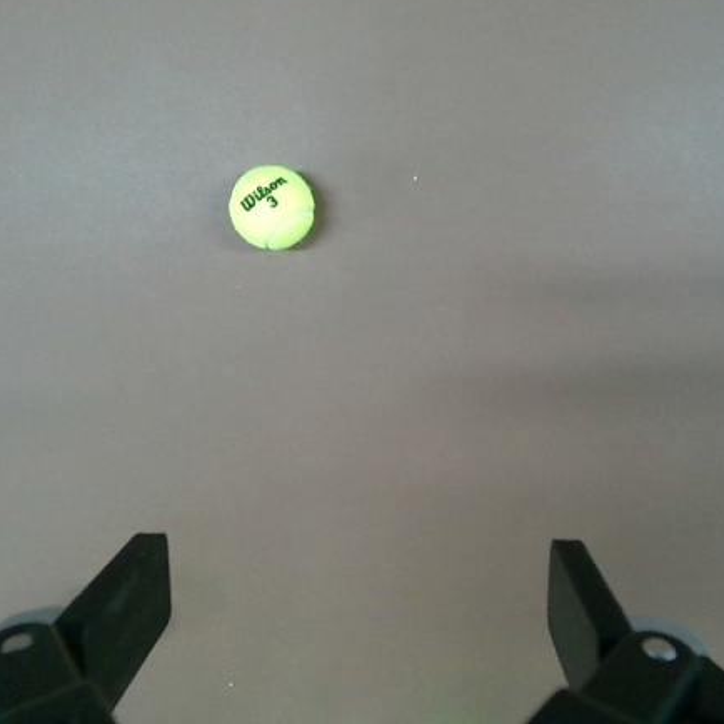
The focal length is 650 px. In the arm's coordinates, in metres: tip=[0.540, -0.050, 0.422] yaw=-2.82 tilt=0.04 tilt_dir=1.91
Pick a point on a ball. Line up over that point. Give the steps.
Ball: at (271, 206)
Going straight down, the gripper lands at: (389, 337)
Error right in the picture ≈ -0.088 m
Error up in the picture ≈ 0.115 m
Picture right, in the arm's axes = (cos(yaw), sin(yaw)) = (cos(-2.82), sin(-2.82)) = (-0.949, -0.316)
Picture up, in the arm's axes = (-sin(yaw), cos(yaw)) = (0.316, -0.949)
Move = error right × picture right + error up × picture up = -0.088 × (-0.949, -0.316) + 0.115 × (0.316, -0.949) = (0.120, -0.081) m
Goal = tip + move = (0.540, -0.050) + (0.120, -0.081) = (0.660, -0.131) m
Distance to move = √(0.120² + (-0.081)²) = 0.145 m
Already lined up (within 0.02 m)? 0.145 ≥ 0.02, so no
